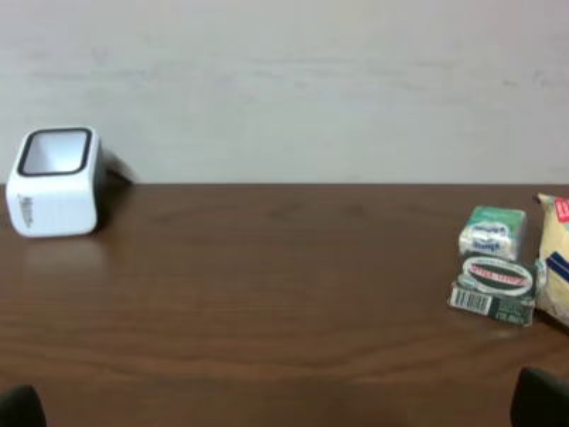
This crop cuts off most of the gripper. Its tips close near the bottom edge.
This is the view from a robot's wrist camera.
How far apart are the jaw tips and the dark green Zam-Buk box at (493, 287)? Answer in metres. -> 0.338
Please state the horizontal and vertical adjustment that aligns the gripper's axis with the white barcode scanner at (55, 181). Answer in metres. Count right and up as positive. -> (-0.217, -0.055)
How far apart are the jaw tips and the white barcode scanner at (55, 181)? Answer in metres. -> 0.439
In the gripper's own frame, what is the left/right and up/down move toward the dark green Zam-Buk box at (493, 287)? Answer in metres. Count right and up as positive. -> (0.184, -0.112)
